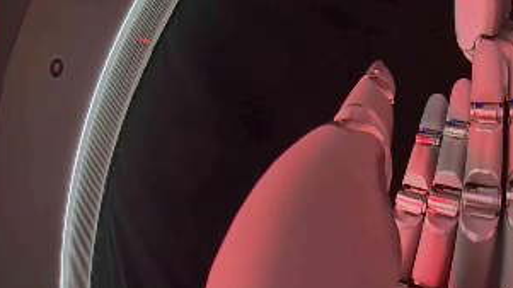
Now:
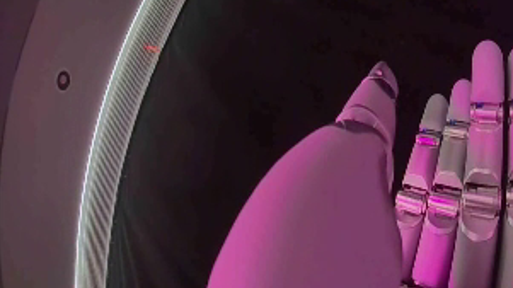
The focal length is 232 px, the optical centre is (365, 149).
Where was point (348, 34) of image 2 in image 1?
[341, 44]
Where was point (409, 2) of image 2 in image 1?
[403, 16]
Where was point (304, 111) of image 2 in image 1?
[295, 117]
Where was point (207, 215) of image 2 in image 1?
[195, 214]
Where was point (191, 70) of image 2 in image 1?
[185, 67]
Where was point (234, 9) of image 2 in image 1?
[230, 9]
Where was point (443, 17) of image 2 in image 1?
[436, 34]
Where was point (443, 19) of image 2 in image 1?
[436, 35]
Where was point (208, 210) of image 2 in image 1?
[197, 209]
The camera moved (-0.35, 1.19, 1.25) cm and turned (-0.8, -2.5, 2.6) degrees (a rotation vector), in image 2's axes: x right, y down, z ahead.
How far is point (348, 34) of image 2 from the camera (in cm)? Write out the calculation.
Match in image 1: (341, 44)
Lens distortion: too large to triangulate
Estimated depth ≈ 62.7 cm
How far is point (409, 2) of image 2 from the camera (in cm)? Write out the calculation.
Match in image 1: (403, 16)
Lens distortion: too large to triangulate
Estimated depth ≈ 60.8 cm
